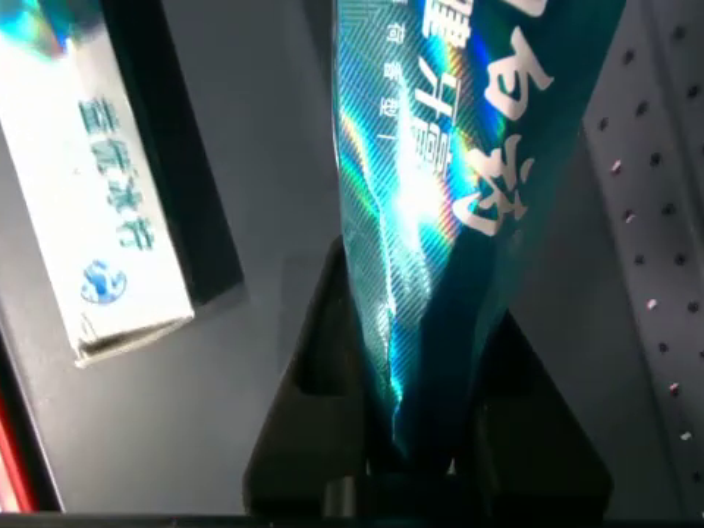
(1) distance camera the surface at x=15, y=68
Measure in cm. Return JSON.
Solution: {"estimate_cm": 14.1}
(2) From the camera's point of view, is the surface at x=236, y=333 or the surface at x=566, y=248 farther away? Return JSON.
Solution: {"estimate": "surface at x=566, y=248"}
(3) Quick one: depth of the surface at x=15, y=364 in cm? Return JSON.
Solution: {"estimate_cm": 18.5}
